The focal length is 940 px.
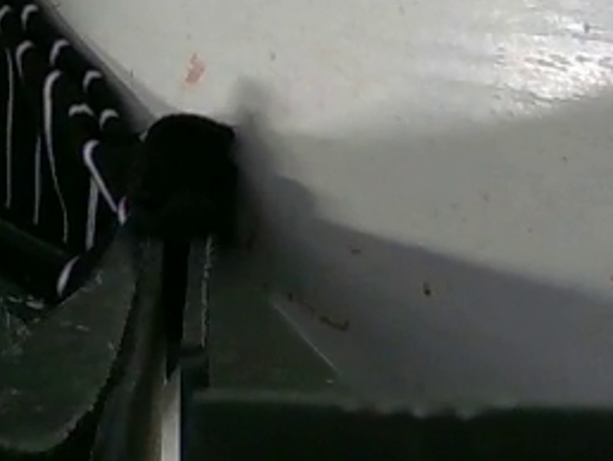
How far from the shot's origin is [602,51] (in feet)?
0.296

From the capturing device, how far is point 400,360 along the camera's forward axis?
129mm

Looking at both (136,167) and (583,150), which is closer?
(583,150)

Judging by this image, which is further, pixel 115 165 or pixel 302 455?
pixel 115 165

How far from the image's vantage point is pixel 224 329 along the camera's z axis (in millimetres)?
95

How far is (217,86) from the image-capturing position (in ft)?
0.457

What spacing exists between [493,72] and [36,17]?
4.01 inches

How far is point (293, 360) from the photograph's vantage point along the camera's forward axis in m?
0.088

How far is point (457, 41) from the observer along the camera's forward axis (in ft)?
0.337

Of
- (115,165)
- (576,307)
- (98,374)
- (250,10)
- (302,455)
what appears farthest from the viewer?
(115,165)

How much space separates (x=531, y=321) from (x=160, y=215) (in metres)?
0.054

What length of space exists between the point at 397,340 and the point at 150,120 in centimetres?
5.9

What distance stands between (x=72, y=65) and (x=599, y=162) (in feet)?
0.336

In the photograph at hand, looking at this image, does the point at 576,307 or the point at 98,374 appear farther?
the point at 576,307

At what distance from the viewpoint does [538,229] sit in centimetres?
10.4

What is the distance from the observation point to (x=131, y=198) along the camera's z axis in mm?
143

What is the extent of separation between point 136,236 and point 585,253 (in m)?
0.058

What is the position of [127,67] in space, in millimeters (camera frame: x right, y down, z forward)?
(-31, -28, 157)

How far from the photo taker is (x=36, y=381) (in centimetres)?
8.0

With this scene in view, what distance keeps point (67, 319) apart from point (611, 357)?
0.186ft

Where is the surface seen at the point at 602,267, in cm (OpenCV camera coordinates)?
(3.0, 0.3, 9.9)

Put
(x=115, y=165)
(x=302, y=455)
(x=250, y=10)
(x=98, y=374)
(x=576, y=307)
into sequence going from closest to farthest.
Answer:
(x=302, y=455) < (x=98, y=374) < (x=576, y=307) < (x=250, y=10) < (x=115, y=165)

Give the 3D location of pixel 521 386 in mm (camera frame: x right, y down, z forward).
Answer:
(25, 18, 114)
